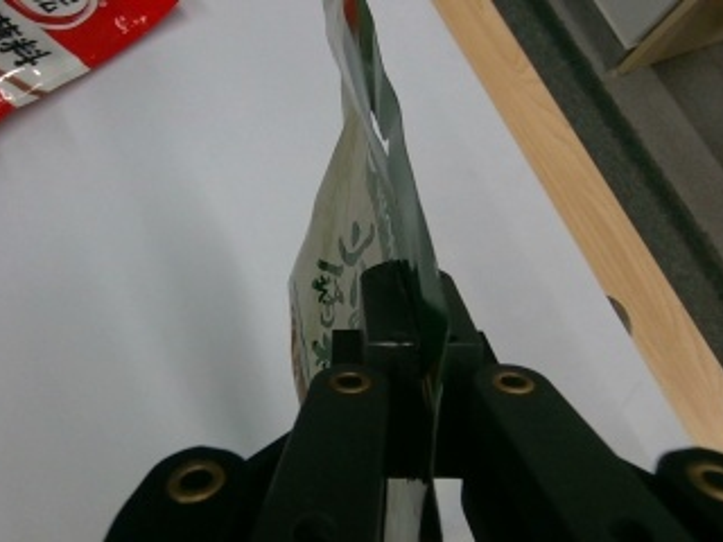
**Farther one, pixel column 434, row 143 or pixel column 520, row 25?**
pixel column 520, row 25

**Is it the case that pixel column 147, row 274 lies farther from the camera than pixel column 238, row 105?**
no

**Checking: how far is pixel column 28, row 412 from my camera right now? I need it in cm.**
28.3 cm

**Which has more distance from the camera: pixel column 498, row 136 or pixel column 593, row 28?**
pixel column 593, row 28

